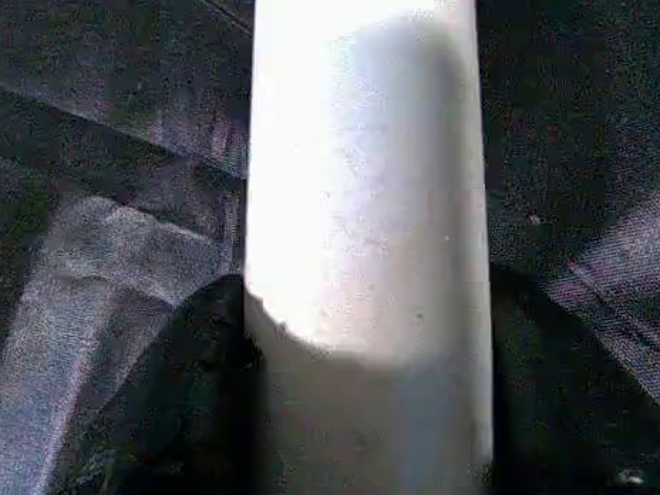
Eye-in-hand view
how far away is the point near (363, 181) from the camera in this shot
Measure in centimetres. ~8.3 centimeters
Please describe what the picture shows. A smooth white cylindrical object stands out between two black gripper fingers, with dark, fabric-like material in the background.
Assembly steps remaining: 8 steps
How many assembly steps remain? 8 steps
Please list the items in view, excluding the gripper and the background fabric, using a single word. Cylinder
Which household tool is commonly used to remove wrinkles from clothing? An iron
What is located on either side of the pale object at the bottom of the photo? Dark gripper fingers
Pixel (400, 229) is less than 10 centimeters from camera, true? Yes
